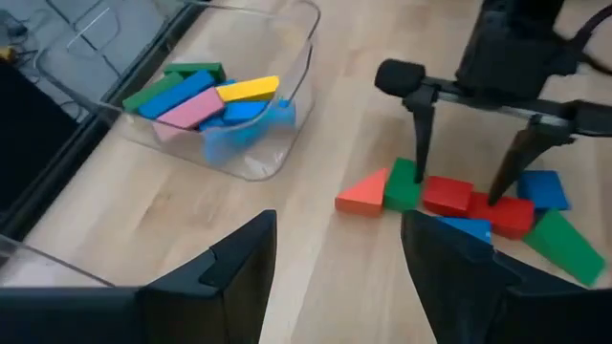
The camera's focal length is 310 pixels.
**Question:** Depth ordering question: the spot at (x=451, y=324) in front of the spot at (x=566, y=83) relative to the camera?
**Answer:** yes

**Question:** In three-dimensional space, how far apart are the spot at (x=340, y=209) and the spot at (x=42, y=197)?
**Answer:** 12.7 inches

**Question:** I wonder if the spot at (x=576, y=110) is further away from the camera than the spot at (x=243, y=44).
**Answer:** no

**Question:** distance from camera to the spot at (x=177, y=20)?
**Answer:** 18.0 inches

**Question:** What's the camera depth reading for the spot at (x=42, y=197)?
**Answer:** 13.1 inches

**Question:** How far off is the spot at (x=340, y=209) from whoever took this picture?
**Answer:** 11.8 inches

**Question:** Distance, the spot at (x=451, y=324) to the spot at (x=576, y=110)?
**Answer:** 9.1 inches

